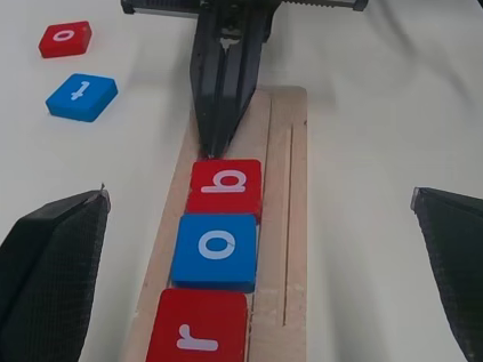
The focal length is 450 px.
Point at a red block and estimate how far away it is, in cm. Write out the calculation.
Location: (196, 350)
Opposite edges: (151, 334), (244, 342)
Apparent size = √((244 - 151)² + (342 - 334)²) = 93 px
Physical size ≈ 2.9 cm
Depth = focal length × physical size / apparent size = 450 × 2.9 / 93 = 14.0 cm
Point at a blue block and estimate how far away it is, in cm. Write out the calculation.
Location: (82, 96)
Opposite edges: (54, 93), (109, 101)
Apparent size = √((109 - 54)² + (101 - 93)²) = 56 px
Physical size ≈ 3.2 cm
Depth = focal length × physical size / apparent size = 450 × 3.2 / 56 = 25.7 cm
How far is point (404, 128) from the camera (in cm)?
21.7
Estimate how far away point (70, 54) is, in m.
0.294
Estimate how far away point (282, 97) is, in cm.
22.4
